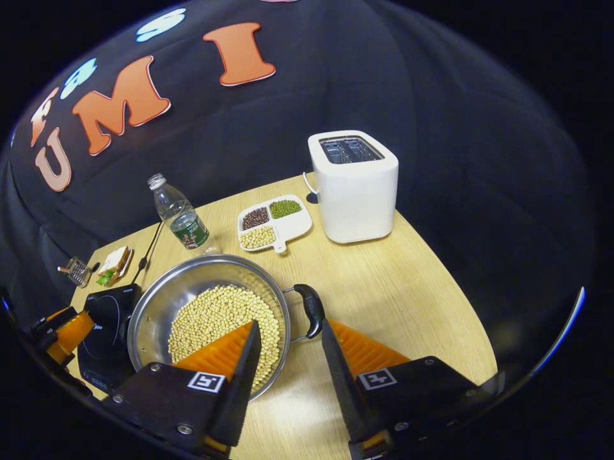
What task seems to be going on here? Gripping the pot's handle
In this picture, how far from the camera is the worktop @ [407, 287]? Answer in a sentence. The depth of the worktop @ [407, 287] is 277mm.
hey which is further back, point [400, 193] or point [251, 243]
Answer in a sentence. Comparing point [400, 193] with point [251, 243], the object at greater depth is point [400, 193].
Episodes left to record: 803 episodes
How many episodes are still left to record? 803 episodes
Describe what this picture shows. A two-fingered gripper reaches over a wooden table towards a metal pot of pale beans, with a white toaster, a bottle, a divided dish of beans and a sandwich nearby and large letters on a dark cloth behind.
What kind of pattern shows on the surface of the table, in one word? Woodgrain
